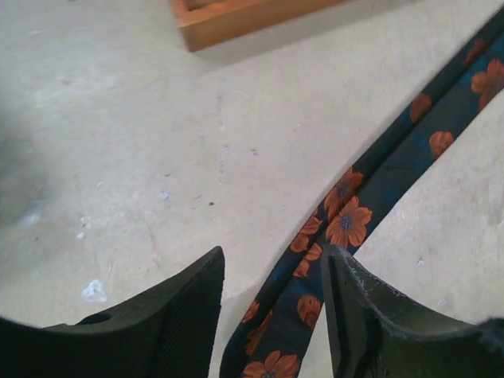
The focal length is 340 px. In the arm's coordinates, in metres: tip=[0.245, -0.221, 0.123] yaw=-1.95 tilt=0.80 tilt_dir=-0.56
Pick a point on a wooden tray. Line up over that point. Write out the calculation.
Wooden tray: pixel (215, 20)
Spot straight below the gripper: (257, 220)
Error right in the picture ~ -0.028 m
Error up in the picture ~ 0.125 m
Picture right, in the arm's axes = (cos(yaw), sin(yaw)) = (cos(-1.95), sin(-1.95)) = (-0.370, -0.929)
Picture up, in the arm's axes = (-sin(yaw), cos(yaw)) = (0.929, -0.370)
Move = error right * picture right + error up * picture up = -0.028 * (-0.370, -0.929) + 0.125 * (0.929, -0.370) = (0.126, -0.020) m
Target = tip + move = (0.245, -0.221) + (0.126, -0.020) = (0.371, -0.241) m
Distance to move = sqrt(0.126**2 + (-0.020)**2) = 0.128 m
Lined up before moving (within 0.02 m)? 0.128 >= 0.02, so no
